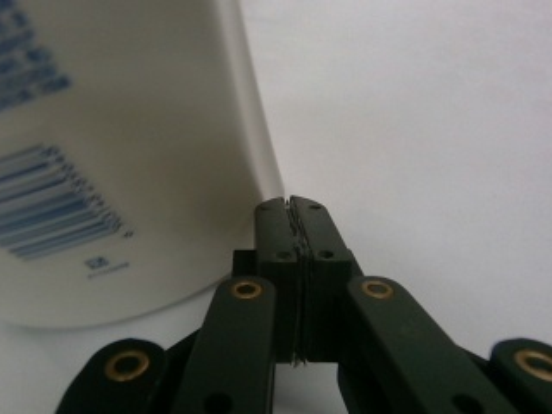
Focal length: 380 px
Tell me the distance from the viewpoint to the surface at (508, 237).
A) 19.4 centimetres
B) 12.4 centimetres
B
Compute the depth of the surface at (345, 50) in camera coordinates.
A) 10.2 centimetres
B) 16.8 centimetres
B
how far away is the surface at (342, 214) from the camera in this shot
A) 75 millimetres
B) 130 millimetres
B
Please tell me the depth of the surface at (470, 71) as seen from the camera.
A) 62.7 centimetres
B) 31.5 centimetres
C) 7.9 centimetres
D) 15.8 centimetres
D
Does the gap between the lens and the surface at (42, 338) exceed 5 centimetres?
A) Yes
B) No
A
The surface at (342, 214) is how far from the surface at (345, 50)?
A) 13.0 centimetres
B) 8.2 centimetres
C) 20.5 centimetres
B
